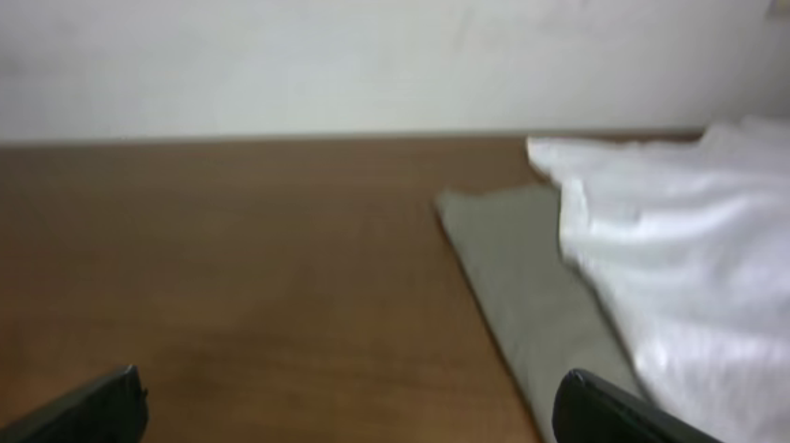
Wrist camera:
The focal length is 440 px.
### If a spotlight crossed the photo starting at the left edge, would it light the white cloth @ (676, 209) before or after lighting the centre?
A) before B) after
B

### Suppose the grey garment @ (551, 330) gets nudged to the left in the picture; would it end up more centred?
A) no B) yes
B

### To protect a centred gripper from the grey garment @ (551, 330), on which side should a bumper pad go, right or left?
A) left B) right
B

